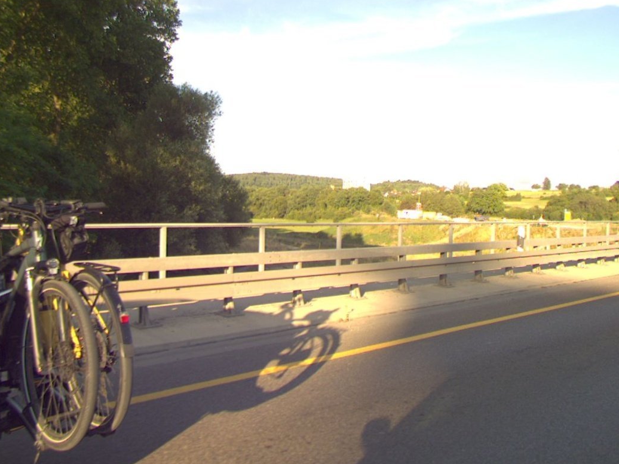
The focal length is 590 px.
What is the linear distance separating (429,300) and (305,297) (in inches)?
89.3

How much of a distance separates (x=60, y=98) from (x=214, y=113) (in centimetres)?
1432

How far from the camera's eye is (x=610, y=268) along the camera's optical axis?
16222mm

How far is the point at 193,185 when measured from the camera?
37041 mm

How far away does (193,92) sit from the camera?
38734mm

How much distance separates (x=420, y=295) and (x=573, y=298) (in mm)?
2870

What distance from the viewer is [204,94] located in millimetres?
42020

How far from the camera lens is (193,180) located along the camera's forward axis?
37.0 meters

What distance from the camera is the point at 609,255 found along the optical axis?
19.8 meters

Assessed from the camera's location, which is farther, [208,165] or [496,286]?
[208,165]

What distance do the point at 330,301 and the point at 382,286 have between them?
2.12 m

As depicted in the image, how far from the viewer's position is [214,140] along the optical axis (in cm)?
4310

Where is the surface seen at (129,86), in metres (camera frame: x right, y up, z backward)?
(-17.41, 13.50, -55.46)

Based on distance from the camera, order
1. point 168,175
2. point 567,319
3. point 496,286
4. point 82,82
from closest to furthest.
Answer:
point 567,319 → point 496,286 → point 168,175 → point 82,82

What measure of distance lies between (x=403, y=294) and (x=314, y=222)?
208 cm

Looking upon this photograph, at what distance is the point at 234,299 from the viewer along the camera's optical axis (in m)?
9.10

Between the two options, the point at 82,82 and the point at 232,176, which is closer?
the point at 82,82

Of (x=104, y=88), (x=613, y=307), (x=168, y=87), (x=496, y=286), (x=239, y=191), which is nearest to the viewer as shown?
(x=613, y=307)

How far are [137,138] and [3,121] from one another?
17051 millimetres

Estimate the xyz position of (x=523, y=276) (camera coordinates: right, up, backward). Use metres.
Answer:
(4.73, -0.94, -13.73)

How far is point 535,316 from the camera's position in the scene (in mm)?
9027

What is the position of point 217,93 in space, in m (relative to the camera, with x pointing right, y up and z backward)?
(-7.14, 10.24, -44.75)

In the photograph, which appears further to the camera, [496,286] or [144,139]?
[144,139]
